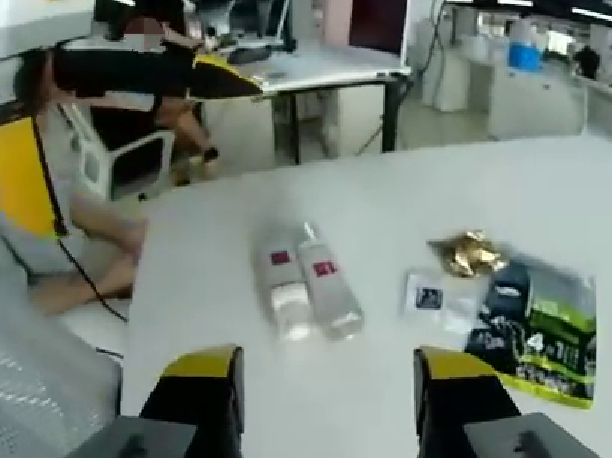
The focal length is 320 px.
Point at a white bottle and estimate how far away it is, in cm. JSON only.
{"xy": [337, 310], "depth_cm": 21.4}
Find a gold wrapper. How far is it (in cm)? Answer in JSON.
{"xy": [470, 255], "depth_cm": 28.8}
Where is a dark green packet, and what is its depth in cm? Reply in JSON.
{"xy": [533, 333], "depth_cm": 20.3}
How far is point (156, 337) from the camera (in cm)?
21.2
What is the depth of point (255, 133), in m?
1.787
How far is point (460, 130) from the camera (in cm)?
276.8
